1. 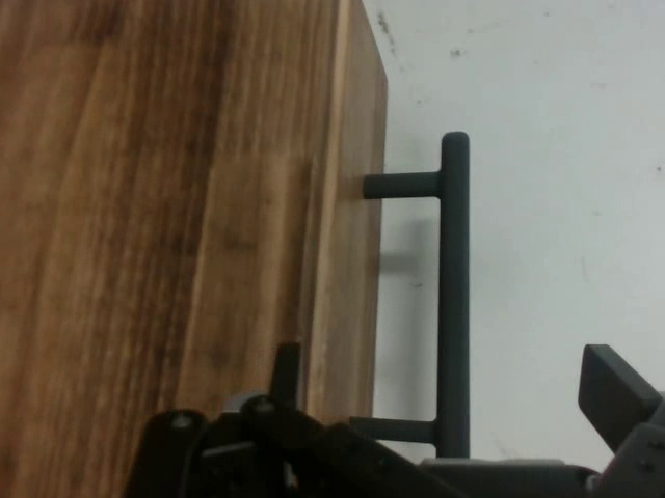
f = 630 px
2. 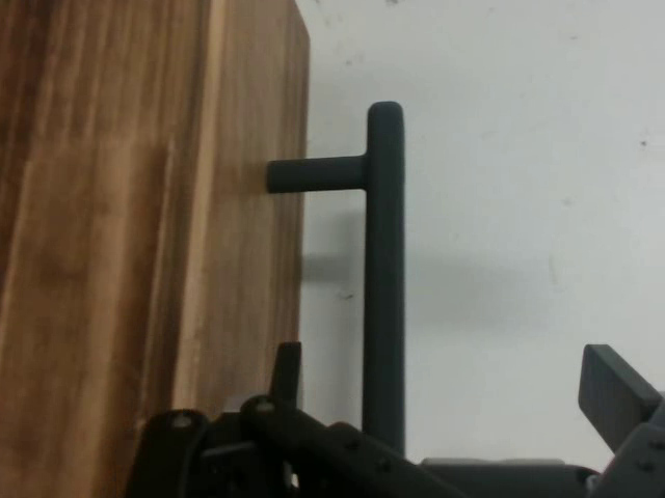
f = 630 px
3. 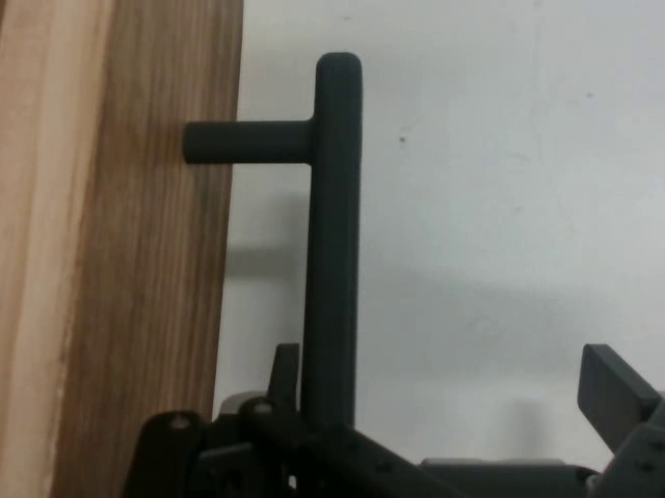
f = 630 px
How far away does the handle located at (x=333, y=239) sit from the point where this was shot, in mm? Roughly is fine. 153 mm
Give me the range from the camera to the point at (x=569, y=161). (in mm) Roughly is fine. 256 mm
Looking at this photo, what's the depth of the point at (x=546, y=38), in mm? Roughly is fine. 273 mm
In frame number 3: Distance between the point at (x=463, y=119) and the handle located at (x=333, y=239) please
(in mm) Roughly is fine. 139 mm
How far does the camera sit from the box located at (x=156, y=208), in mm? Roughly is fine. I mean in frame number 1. 283 mm
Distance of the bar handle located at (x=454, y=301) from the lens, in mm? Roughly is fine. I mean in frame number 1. 303 mm
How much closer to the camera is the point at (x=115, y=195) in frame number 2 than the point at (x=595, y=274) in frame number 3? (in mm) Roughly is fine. 55 mm
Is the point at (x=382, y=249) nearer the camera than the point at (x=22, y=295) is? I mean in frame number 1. No
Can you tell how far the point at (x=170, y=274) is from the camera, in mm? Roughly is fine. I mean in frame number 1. 269 mm
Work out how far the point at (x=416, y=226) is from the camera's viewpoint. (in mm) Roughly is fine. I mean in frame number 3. 258 mm
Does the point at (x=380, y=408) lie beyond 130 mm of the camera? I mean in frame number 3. Yes
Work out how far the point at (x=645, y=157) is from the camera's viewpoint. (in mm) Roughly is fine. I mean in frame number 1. 374 mm
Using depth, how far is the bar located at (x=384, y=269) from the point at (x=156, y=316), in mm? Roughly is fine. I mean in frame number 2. 90 mm
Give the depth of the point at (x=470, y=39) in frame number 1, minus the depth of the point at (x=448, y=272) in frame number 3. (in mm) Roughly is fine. 183 mm
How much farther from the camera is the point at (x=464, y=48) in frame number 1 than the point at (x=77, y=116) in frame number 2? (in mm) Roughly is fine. 235 mm
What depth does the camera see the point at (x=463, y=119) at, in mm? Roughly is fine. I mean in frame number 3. 268 mm
